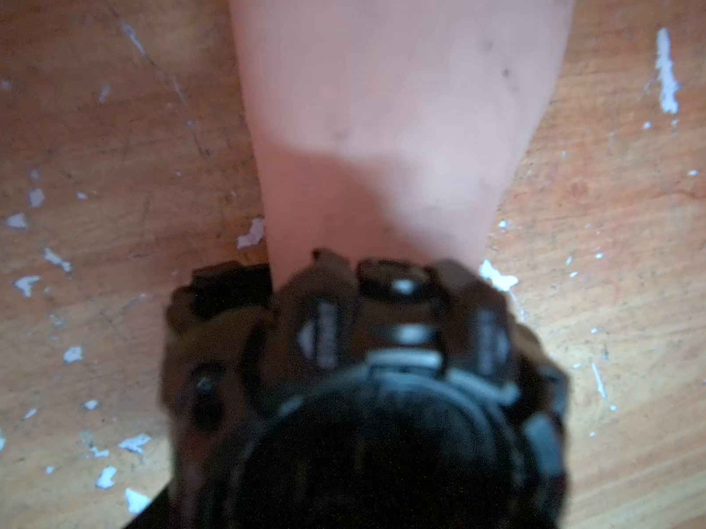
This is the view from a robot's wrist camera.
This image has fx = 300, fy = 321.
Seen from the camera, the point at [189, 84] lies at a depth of 0.077 meters.
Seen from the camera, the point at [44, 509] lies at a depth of 0.097 meters.
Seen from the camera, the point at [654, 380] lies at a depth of 0.148 meters.
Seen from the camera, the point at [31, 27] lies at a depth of 0.067 meters.
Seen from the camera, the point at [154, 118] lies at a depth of 0.077 meters.
